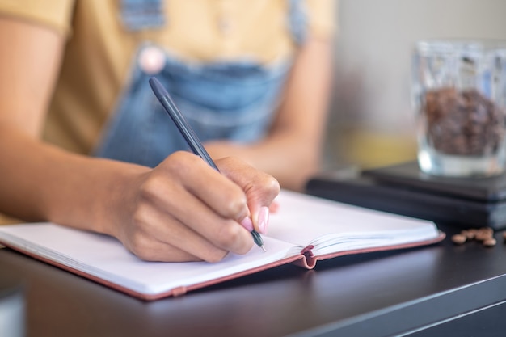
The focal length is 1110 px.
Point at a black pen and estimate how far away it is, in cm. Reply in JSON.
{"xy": [188, 133], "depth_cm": 71.0}
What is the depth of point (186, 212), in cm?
66.7
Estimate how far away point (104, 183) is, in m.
0.759
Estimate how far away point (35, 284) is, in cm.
67.2
